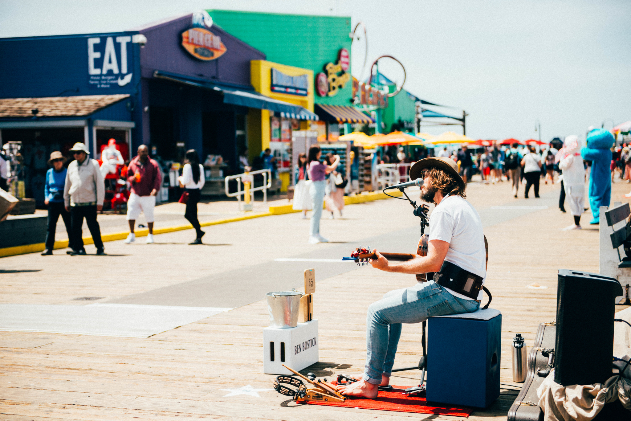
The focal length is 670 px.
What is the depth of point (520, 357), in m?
4.840
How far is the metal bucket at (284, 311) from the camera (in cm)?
509.8
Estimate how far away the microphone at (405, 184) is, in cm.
468.0
